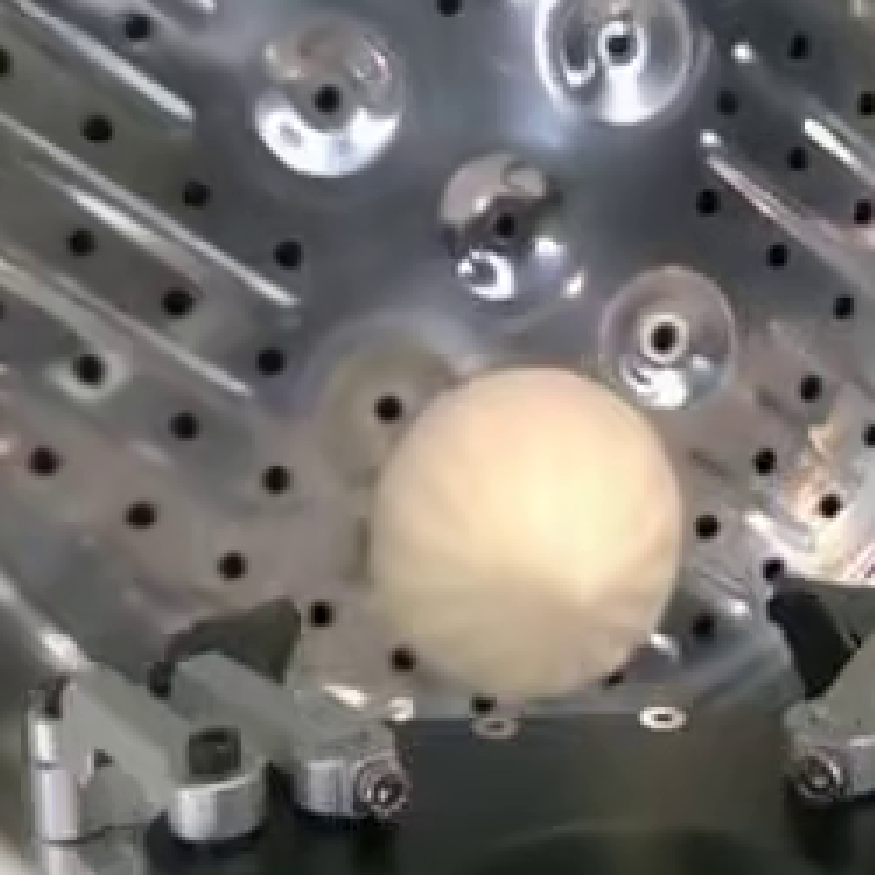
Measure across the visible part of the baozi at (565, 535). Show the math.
Actual size ≈ 7.0 cm
Edge pixels: (369, 535), (684, 535)
Size in the image = 684 - 369 = 315 px
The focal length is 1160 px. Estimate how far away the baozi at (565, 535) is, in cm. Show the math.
Depth = focal length · actual size / size in the image = 1160 · 7.0 / 315 = 25.8 cm
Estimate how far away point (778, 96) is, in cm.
29.0
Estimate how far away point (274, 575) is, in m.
0.275
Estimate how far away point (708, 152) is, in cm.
28.7
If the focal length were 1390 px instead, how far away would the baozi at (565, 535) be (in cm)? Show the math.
Depth = focal length · actual size / size in the image = 1390 · 7.0 / 315 = 30.9 cm
